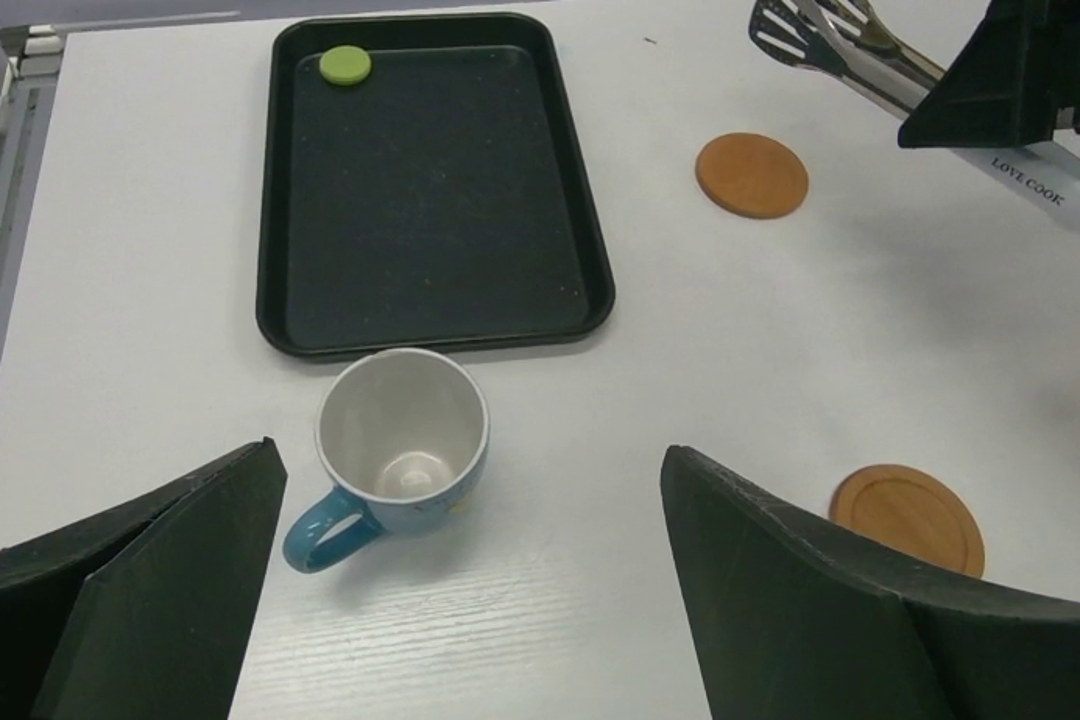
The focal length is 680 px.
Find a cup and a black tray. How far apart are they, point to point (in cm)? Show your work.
Cup: at (401, 416), depth ≈ 37.7 cm
Black tray: at (434, 248), depth ≈ 49.9 cm
Difference in the image plane ≈ 11.8 cm
Depth difference = 49.9 − 37.7 = 12.2 cm
Straight-line distance = √(difference in the image plane² + depth difference²) = √(11.8² + 12.2²) = 17.0 cm
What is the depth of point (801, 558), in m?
0.084
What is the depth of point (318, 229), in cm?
50.3
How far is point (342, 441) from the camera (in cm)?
34.5
